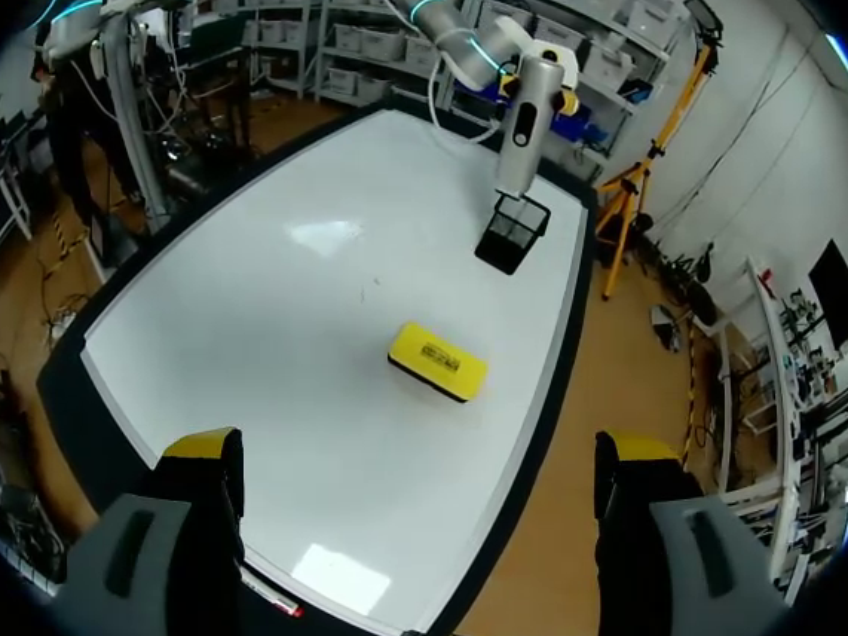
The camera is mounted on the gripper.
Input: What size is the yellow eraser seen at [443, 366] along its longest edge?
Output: 0.111 m
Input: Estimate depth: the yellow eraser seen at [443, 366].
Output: 0.344 m
